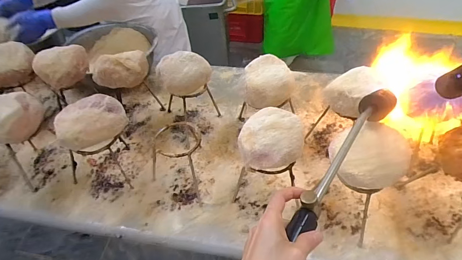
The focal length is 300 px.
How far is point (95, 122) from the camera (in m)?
0.574
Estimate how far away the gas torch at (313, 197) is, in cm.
45.3
